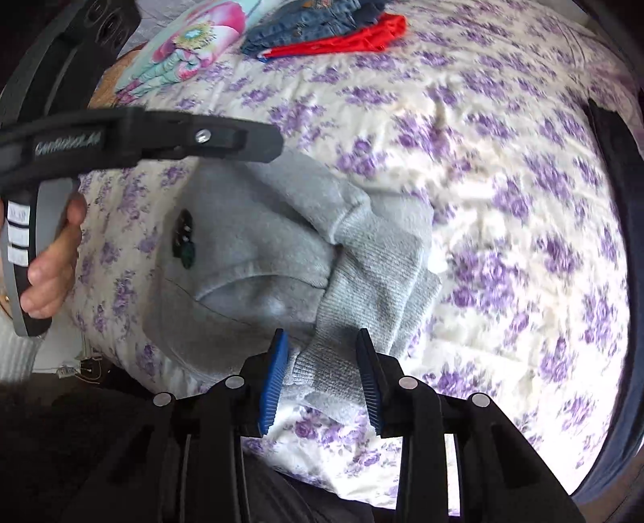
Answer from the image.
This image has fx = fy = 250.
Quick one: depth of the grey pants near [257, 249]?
5.2 inches.
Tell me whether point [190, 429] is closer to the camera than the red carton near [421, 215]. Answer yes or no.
The camera can't see the red carton from here.
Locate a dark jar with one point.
This image doesn't seem to have a dark jar in it.
